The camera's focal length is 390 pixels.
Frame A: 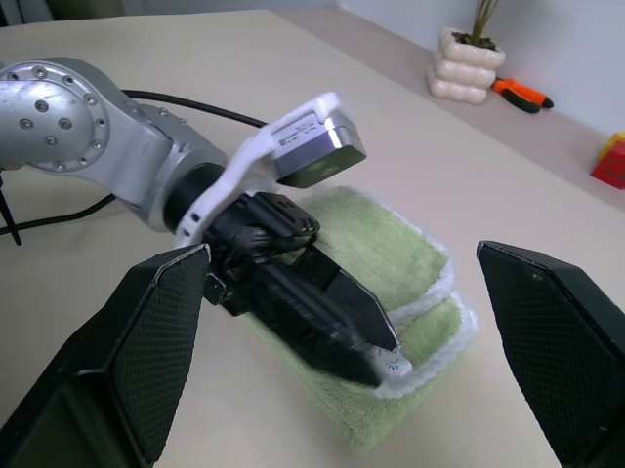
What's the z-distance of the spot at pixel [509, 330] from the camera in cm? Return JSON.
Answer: {"value_cm": 8.8}
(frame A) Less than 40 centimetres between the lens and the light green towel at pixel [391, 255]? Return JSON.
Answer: {"value": true}
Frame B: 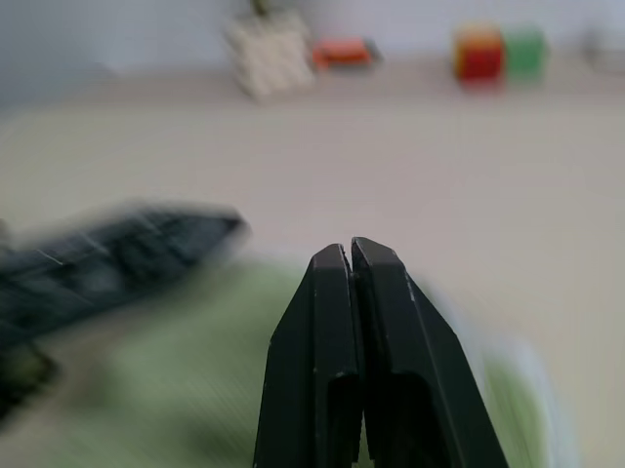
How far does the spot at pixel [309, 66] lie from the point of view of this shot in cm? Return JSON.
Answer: {"value_cm": 50.9}
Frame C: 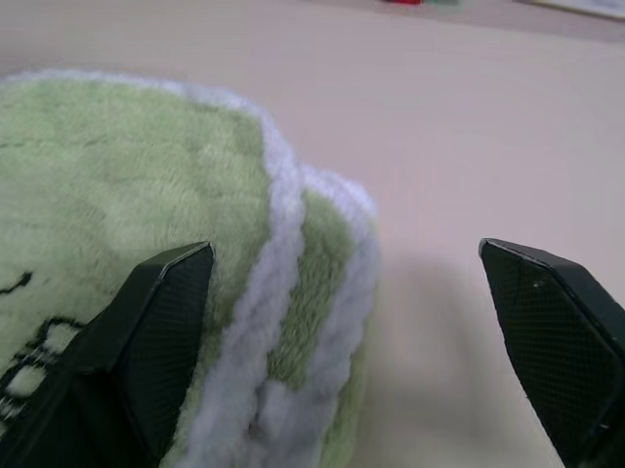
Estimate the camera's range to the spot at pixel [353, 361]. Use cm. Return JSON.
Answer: {"value_cm": 9.0}
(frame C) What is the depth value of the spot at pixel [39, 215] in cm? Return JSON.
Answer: {"value_cm": 10.4}
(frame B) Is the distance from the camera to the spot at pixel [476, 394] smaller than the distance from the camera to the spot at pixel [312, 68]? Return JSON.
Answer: {"value": true}
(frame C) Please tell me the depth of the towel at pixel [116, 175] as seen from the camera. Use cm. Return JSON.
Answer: {"value_cm": 11.3}
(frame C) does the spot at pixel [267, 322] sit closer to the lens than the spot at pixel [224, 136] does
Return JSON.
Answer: {"value": true}
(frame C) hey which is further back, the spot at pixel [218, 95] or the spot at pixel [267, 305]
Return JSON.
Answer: {"value": "spot at pixel [218, 95]"}
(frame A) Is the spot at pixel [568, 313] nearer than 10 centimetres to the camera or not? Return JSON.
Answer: {"value": true}
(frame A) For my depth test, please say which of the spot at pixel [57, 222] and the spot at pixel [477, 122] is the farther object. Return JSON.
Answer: {"value": "spot at pixel [477, 122]"}
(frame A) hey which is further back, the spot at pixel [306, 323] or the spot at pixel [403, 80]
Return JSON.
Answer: {"value": "spot at pixel [403, 80]"}
